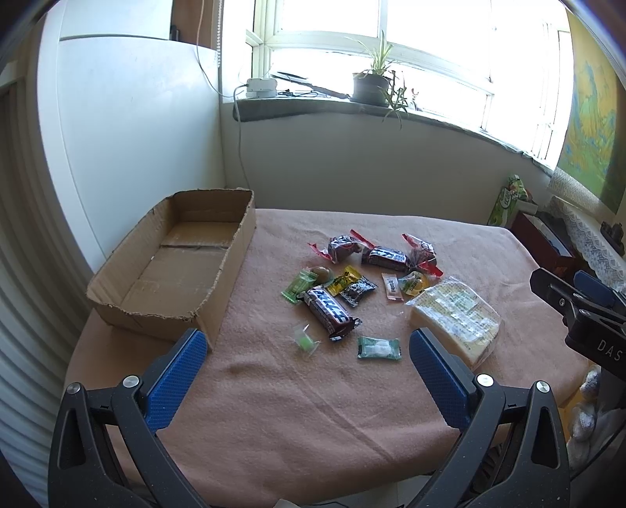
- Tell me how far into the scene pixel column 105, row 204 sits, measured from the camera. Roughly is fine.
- about 27 cm
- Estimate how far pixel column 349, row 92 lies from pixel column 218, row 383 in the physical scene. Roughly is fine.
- about 132 cm
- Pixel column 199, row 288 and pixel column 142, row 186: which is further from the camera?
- pixel column 142, row 186
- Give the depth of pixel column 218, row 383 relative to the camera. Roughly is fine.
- about 20 cm
